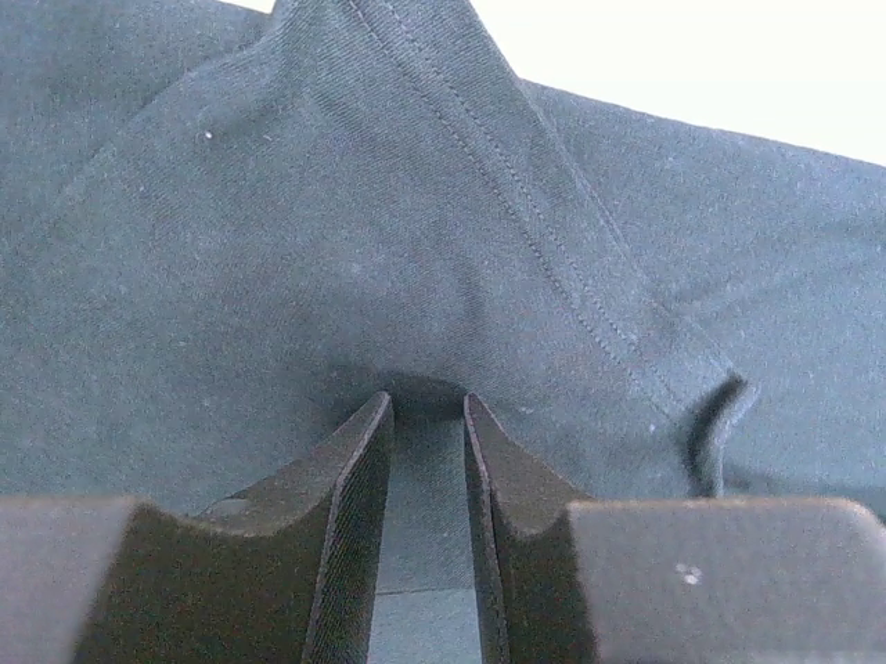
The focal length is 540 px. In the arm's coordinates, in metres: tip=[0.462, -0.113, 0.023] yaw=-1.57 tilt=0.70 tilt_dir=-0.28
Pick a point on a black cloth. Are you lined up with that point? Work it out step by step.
Black cloth: pixel (277, 208)
Going straight down, the gripper lands at: (423, 394)
Gap right in the picture ≈ -0.036 m
Gap up in the picture ≈ 0.052 m
Picture right, in the arm's axes = (cos(yaw), sin(yaw)) = (cos(-1.57), sin(-1.57)) = (0.001, -1.000)
Picture up, in the arm's axes = (-sin(yaw), cos(yaw)) = (1.000, 0.001)
Move = gap right × picture right + gap up × picture up = -0.036 × (0.001, -1.000) + 0.052 × (1.000, 0.001) = (0.052, 0.036) m
Target = tip + move = (0.462, -0.113) + (0.052, 0.036) = (0.514, -0.077) m
Length of the move = √(0.052² + 0.036²) = 0.063 m
Lined up (within 0.02 m)? 0.063 ≥ 0.02, so no
